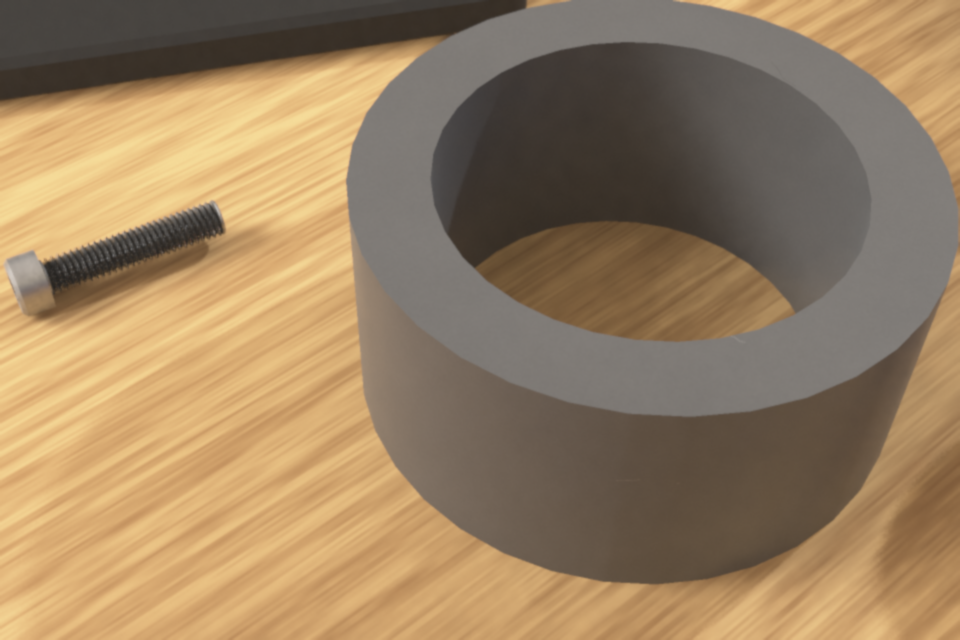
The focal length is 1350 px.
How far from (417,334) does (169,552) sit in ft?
0.213

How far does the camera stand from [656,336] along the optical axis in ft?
0.899

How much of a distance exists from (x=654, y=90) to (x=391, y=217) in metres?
0.070

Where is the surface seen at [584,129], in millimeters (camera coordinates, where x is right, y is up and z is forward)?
(21, 39, 275)

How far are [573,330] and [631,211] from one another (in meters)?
0.088

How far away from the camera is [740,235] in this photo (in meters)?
0.285

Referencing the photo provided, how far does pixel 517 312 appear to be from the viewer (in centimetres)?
21.3

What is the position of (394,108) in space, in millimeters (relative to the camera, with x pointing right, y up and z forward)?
(-16, 38, 246)

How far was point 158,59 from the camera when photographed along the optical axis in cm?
32.1

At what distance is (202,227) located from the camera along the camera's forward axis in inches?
11.13

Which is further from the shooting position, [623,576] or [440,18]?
[440,18]

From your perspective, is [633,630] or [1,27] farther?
[1,27]

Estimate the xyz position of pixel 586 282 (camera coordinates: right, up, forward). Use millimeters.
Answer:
(22, 8, 284)

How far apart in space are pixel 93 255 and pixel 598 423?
0.124m

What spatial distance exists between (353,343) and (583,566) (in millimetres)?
69

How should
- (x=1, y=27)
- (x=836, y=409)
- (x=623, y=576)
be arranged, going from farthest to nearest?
(x=1, y=27) → (x=623, y=576) → (x=836, y=409)

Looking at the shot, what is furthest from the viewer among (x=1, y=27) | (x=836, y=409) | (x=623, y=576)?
(x=1, y=27)

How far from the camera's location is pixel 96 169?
0.305m

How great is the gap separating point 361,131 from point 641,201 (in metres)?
0.075

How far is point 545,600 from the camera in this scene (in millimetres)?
234

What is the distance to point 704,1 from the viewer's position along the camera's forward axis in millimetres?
351

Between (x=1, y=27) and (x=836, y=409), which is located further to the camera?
(x=1, y=27)

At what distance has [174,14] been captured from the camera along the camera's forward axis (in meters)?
0.324
